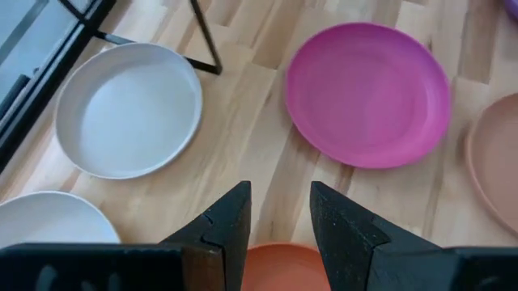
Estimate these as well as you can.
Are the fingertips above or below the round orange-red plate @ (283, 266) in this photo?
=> above
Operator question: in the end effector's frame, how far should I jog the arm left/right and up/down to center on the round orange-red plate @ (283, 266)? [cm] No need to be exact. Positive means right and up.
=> [1, -16]
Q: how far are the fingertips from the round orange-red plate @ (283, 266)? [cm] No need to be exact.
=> 20
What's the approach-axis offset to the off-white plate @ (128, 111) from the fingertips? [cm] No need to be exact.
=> 24
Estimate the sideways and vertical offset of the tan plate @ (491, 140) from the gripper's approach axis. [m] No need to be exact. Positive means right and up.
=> [0.27, -0.04]
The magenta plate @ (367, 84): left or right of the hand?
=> right
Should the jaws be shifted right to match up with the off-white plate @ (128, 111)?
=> no
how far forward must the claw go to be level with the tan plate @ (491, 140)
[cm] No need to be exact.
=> 20
